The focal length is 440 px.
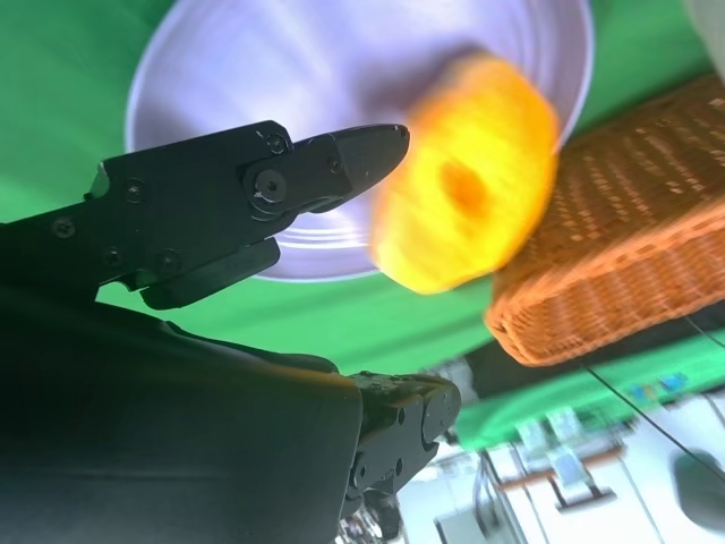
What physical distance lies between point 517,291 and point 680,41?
14.9cm

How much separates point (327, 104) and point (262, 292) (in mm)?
160

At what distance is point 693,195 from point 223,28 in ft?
0.669

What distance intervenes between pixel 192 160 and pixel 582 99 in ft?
0.686

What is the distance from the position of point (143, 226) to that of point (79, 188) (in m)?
0.159

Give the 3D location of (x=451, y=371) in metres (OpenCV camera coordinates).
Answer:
(0.167, 0.196, 0.862)

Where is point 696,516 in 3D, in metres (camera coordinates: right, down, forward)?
(0.833, 0.620, 1.105)

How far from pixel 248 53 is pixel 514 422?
0.775 m

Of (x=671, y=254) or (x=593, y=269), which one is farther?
(x=671, y=254)

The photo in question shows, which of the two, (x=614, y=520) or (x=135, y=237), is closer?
(x=135, y=237)

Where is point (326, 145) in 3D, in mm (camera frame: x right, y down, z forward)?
(-8, -27, 94)

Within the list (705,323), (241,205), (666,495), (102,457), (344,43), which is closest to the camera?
(102,457)

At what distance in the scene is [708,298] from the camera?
0.332 metres

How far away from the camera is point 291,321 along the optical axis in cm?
36.3

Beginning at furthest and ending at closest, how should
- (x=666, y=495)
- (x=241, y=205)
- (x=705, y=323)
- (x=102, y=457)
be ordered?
(x=666, y=495), (x=705, y=323), (x=241, y=205), (x=102, y=457)

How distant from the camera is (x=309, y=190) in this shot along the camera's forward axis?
91mm

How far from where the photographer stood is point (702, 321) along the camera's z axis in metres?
0.683

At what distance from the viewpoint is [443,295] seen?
1.308 ft

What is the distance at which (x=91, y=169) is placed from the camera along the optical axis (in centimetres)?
18.8

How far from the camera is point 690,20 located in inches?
8.22

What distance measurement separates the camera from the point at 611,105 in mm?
241

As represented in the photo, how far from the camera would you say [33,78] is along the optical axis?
0.497 ft

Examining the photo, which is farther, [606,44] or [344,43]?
[606,44]
